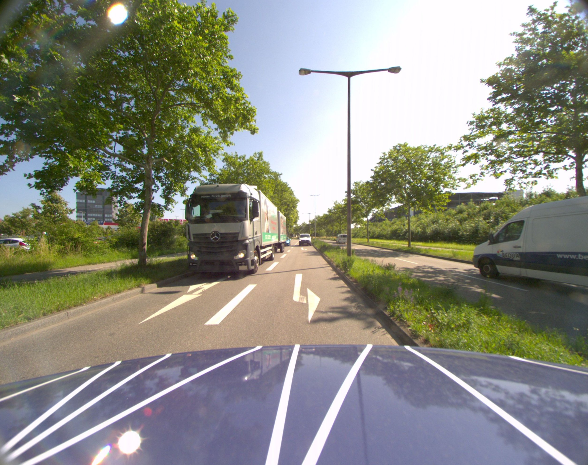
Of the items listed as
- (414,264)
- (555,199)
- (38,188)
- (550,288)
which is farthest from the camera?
(555,199)

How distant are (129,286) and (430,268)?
12946mm

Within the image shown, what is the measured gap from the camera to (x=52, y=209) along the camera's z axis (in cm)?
1855

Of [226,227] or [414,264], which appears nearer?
[226,227]

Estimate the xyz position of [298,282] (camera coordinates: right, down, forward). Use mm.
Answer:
(155, 1798, 7584)

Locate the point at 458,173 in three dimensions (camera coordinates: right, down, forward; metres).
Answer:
(15.23, -5.44, 19.69)

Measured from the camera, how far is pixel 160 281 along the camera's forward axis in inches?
287

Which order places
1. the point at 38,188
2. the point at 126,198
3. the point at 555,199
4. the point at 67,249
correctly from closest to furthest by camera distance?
1. the point at 38,188
2. the point at 126,198
3. the point at 67,249
4. the point at 555,199

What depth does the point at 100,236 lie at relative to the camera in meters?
15.1

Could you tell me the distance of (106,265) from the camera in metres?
13.6

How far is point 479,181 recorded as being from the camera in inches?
493

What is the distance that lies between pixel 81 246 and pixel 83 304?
12.8 m

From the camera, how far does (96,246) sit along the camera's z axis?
14.1m

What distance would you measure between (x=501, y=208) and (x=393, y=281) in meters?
30.4

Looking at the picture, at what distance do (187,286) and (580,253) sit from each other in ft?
36.9

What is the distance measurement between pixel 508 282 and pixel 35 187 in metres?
17.7

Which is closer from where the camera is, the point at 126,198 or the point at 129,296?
the point at 129,296

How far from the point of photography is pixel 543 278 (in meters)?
5.98

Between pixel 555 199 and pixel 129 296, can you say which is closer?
pixel 129 296

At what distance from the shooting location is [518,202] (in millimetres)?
27133

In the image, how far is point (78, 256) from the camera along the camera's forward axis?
523 inches

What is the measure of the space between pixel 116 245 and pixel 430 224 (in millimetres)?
44208

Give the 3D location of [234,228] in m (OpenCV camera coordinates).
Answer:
(-2.16, -0.12, 7.89)
